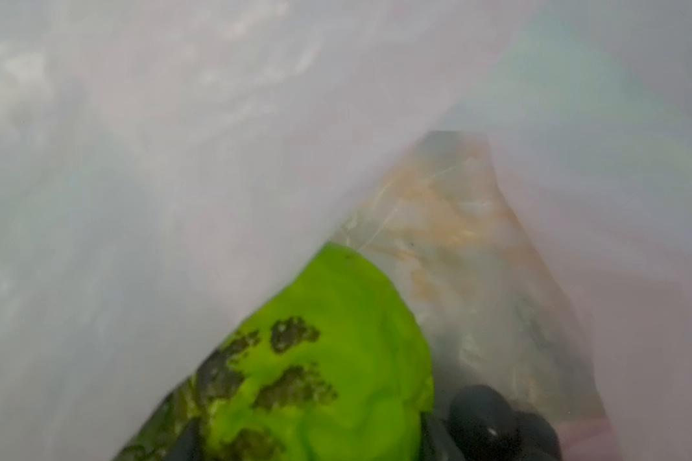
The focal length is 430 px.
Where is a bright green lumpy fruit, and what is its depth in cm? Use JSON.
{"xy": [314, 387], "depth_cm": 7.5}
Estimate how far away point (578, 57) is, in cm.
16.5
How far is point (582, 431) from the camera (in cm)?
13.6
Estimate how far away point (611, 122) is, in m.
0.157
